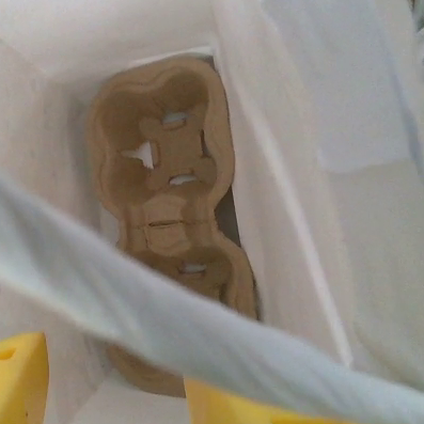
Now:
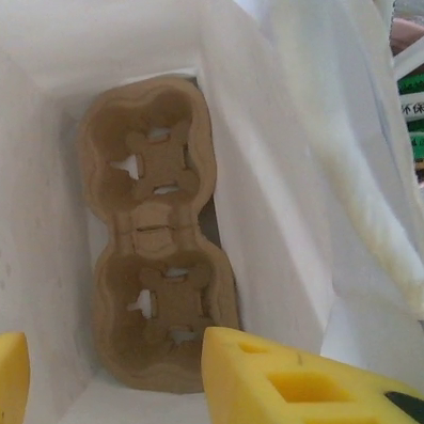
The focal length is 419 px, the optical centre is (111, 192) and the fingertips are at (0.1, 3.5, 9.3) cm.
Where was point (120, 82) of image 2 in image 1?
[130, 64]
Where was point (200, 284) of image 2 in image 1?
[218, 281]
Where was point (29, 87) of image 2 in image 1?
[29, 72]
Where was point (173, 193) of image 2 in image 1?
[190, 184]
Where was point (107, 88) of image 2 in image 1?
[117, 70]
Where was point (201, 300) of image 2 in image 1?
[219, 299]
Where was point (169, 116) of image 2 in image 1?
[184, 100]
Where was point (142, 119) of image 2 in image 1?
[155, 103]
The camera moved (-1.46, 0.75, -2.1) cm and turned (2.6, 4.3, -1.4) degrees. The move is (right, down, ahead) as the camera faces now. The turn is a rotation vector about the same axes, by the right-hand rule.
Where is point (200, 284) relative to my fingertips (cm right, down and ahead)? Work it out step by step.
Match in image 1: (218, 281)
Lens distortion: small
Without the rotation = (218, 281) rotated by (-2.6, -4.3, 1.4) degrees = (184, 302)
Parallax in y = 302 - 284 = 18 px
Pixels from centre = 302 - 192 = 110 px
Depth = (focal length · move down - pixels from centre · move ahead) / parallax = (419 · 0.75 - 110 · (-2.1)) / 18 = (314.25 - (-231)) / 18 = 545.25 / 18 = 30.3 cm
Right of the camera = (x - centre x) · depth / focal length = (200 - 111) · 30.3 / 419 = 6.4 cm
Down from the camera = (y - centre y) · depth / focal length = (284 - 192) · 30.3 / 419 = 6.7 cm
Offset = (right, down, depth) - fingertips = (6.4, 6.7, 30.3) - (0.1, 3.5, 9.3) = (6.3, 3.2, 21.0) cm
Would the fingertips close on that exact spot? no
